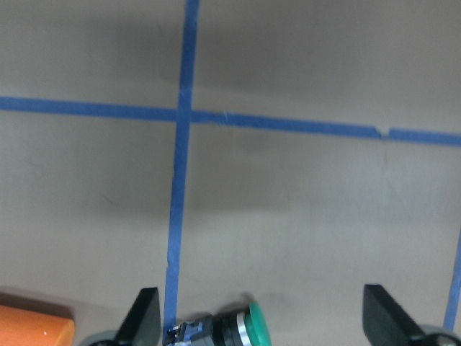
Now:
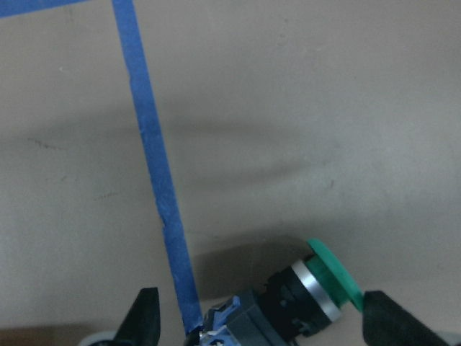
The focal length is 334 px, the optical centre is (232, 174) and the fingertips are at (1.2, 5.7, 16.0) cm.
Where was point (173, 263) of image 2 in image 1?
[167, 289]
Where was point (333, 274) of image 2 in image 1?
[254, 328]
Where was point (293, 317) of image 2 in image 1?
out of view
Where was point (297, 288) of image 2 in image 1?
[234, 333]
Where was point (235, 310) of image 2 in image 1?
[198, 333]
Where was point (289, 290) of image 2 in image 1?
[230, 334]
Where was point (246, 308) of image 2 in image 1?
[204, 336]
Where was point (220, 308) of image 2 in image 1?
[190, 323]
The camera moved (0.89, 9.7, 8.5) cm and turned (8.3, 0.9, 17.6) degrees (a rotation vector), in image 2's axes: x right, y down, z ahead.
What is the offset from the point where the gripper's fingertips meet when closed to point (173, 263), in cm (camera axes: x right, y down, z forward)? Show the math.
Same point in image 1: (167, 289)
Lens distortion: small
Without the rotation = (167, 289) rotated by (-8.3, -0.9, -17.6) degrees = (205, 363)
Disparity in y = 363 − 263 = 100 px
Pixels from centre = 363 − 174 = 189 px
Depth = (focal length × move down − pixels from centre × move ahead) ÷ disparity = (334 × 9.7 − 189 × 8.5) ÷ 100 = (3239.8 − 1606.5) ÷ 100 = 1633.3 ÷ 100 = 16.3 cm
Right of the camera = (x − centre x) × depth ÷ focal length = (173 − 232) × 16.3 ÷ 334 = -2.9 cm
Down from the camera = (y − centre y) × depth ÷ focal length = (263 − 174) × 16.3 ÷ 334 = 4.3 cm
From the fingertips = (right, down, depth) − fingertips = (-2.9, 4.3, 16.3) − (1.2, 5.7, 16.0) = (-4.1, -1.4, 0.3) cm
Would the fingertips close on that exact spot? maybe
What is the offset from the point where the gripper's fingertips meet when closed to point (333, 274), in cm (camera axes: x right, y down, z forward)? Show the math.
Same point in image 1: (254, 328)
Lens distortion: small
Without the rotation = (254, 328) rotated by (-8.3, -0.9, -17.6) degrees = (307, 375)
Disparity in y = 375 − 274 = 101 px
Pixels from centre = 375 − 174 = 201 px
Depth = (focal length × move down − pixels from centre × move ahead) ÷ disparity = (334 × 9.7 − 201 × 8.5) ÷ 101 = (3239.8 − 1708.5) ÷ 101 = 1531.3 ÷ 101 = 15.2 cm
Right of the camera = (x − centre x) × depth ÷ focal length = (333 − 232) × 15.2 ÷ 334 = 4.6 cm
Down from the camera = (y − centre y) × depth ÷ focal length = (274 − 174) × 15.2 ÷ 334 = 4.6 cm
From the fingertips = (right, down, depth) − fingertips = (4.6, 4.6, 15.2) − (1.2, 5.7, 16.0) = (3.4, -1.1, -0.8) cm
Would the fingertips close on that exact spot? maybe
